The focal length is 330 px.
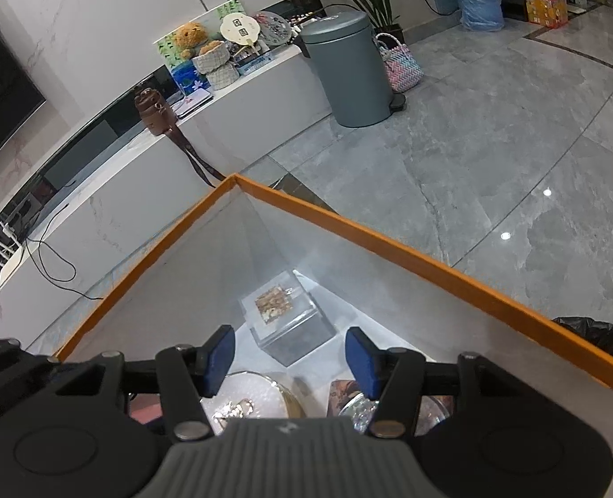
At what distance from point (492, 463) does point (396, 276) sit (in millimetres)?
116

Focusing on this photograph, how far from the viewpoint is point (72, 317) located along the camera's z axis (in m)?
1.112

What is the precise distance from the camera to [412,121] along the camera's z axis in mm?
1073

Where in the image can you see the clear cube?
(287, 324)

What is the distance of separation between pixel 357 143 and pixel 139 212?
81.9 cm

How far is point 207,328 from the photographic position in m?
0.250

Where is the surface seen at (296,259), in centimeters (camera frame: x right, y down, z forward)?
(-0.8, 0.8, 26.1)

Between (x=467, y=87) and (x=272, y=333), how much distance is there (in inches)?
51.47

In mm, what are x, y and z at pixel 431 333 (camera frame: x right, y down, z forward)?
(71, 47, 175)

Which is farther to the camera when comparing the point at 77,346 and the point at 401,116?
the point at 401,116

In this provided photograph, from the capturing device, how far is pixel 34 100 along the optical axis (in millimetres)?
804

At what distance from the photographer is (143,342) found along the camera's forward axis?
0.211m

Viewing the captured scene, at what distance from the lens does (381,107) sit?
3.627 ft

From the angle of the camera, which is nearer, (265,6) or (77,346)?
(77,346)

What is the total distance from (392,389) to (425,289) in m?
0.078

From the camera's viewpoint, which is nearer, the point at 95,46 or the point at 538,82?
the point at 95,46

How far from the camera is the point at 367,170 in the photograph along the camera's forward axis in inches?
39.11

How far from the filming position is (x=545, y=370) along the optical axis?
105 mm
